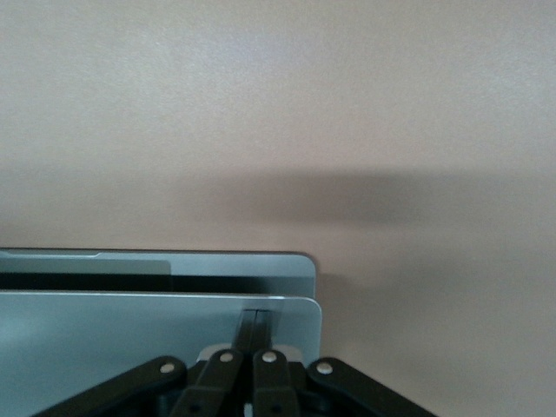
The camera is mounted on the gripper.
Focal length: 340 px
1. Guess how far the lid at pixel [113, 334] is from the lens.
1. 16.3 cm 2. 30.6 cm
1
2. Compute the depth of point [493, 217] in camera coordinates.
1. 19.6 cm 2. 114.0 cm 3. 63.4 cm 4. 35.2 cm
1
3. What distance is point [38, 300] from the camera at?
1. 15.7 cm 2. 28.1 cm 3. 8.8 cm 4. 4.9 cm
1
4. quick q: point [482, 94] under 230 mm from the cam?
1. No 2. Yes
2
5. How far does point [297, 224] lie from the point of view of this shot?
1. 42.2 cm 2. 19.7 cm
2
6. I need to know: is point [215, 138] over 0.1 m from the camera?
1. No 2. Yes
2
